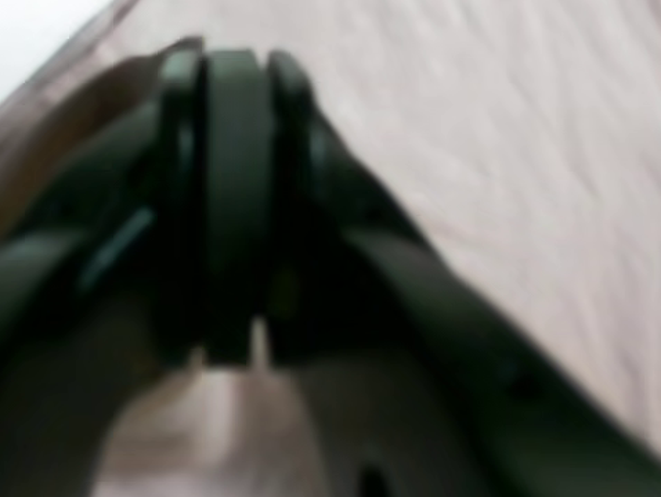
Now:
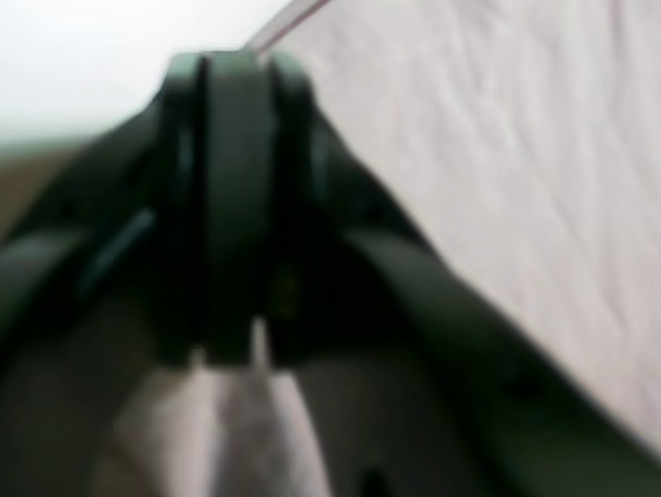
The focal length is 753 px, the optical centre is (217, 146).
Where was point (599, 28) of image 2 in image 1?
out of view
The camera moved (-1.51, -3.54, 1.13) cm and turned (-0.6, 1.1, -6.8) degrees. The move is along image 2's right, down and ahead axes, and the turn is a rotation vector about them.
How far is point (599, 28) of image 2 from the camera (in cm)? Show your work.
In image 1: out of view, so can't triangulate
Depth by eye ≈ 27.2 cm
